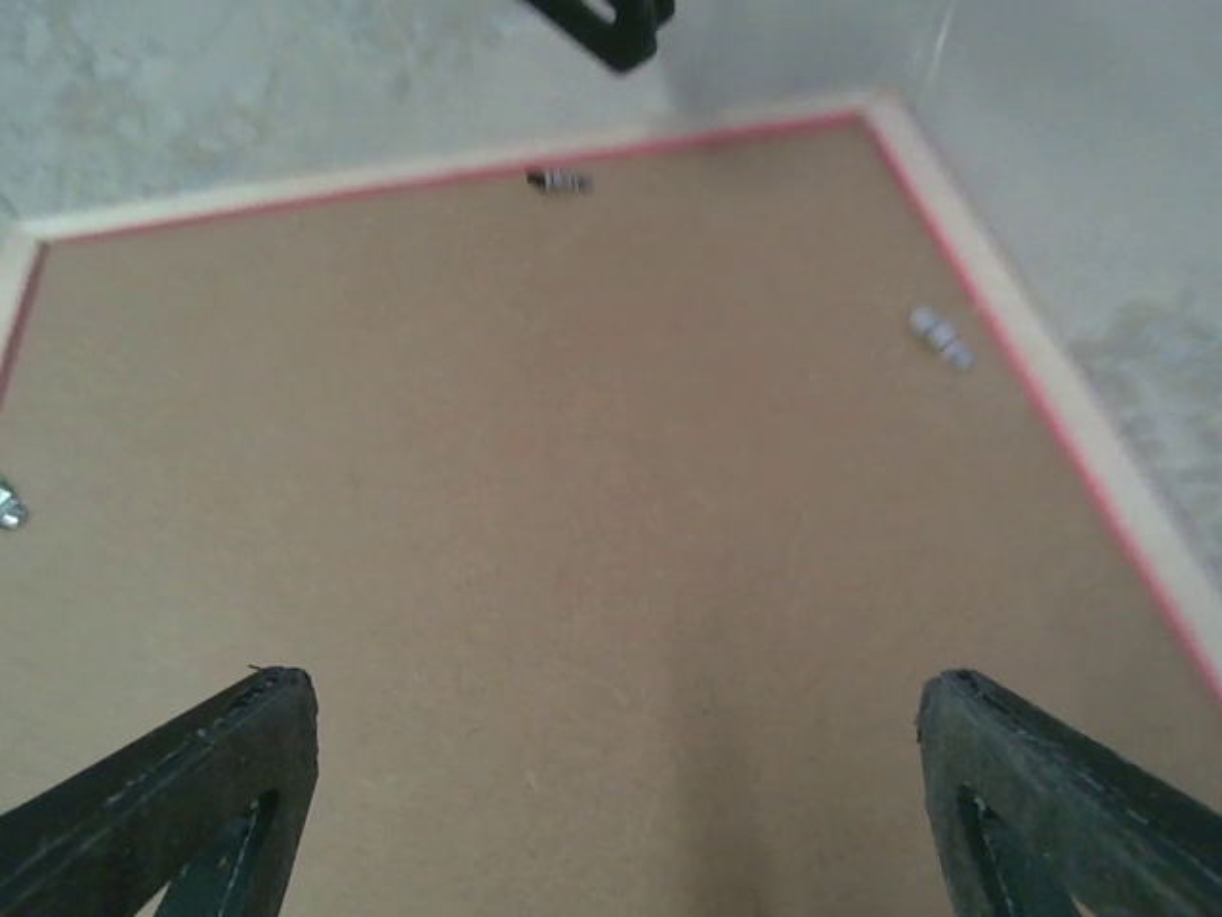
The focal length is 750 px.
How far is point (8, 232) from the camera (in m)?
0.287
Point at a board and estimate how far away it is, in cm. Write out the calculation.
Location: (573, 459)
Edges: (31, 514), (1154, 514)
Span in the image = 1154 - 31 = 1123 px
Physical span ≈ 31.5 cm
Depth = focal length · physical span / span in the image = 750 · 31.5 / 1123 = 21.0 cm
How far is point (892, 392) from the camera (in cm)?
22.7
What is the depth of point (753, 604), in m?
0.193
